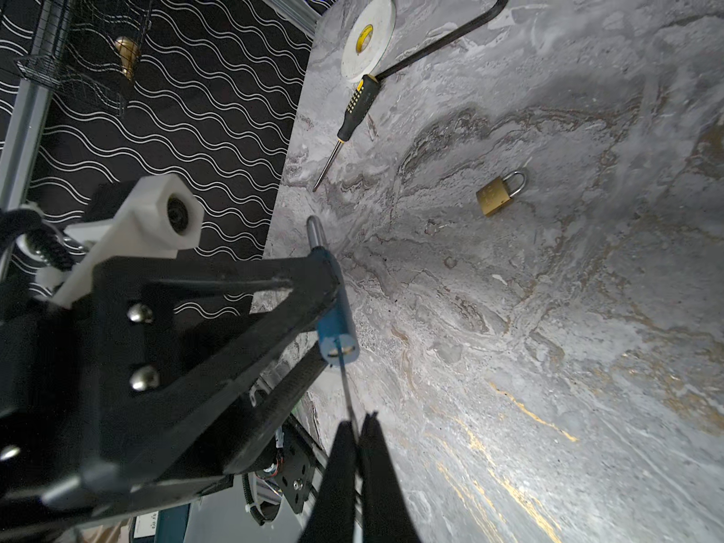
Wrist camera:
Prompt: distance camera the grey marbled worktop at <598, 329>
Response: approximately 7.9 in

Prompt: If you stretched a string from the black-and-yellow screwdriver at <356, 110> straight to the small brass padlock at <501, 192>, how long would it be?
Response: approximately 10.6 in

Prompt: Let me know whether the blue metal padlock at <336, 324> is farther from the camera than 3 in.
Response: yes

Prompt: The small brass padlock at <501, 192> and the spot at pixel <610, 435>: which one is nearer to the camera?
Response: the spot at pixel <610, 435>

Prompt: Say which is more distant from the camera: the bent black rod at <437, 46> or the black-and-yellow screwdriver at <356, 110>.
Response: the black-and-yellow screwdriver

